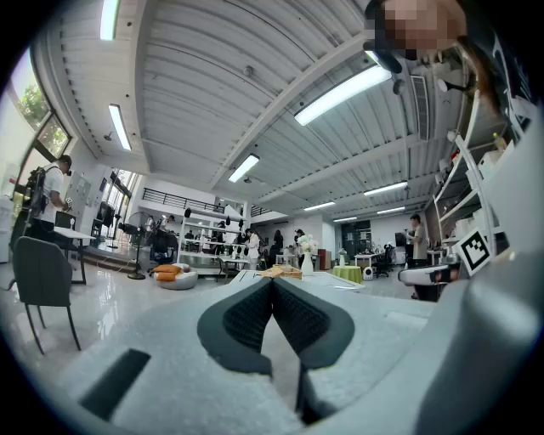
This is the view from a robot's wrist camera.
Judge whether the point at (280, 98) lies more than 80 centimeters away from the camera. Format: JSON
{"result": true}
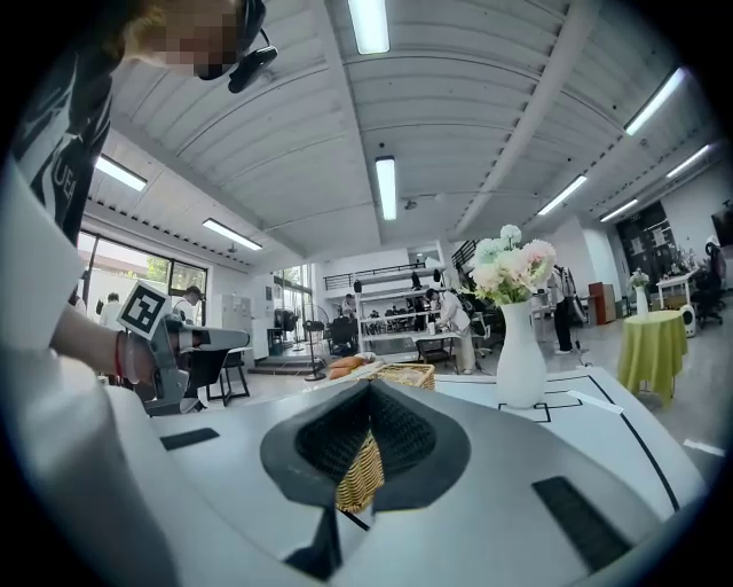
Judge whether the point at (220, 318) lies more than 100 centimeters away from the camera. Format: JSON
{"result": true}
